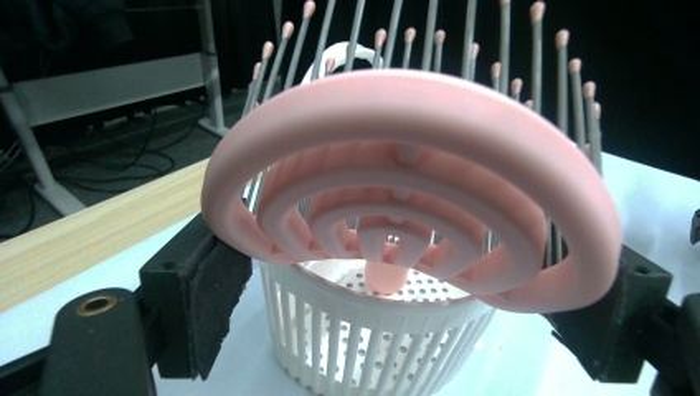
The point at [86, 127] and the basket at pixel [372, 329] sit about 199.6 cm from each other.
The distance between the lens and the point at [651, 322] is 6.5 cm.
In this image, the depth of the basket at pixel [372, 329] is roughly 12.1 cm.
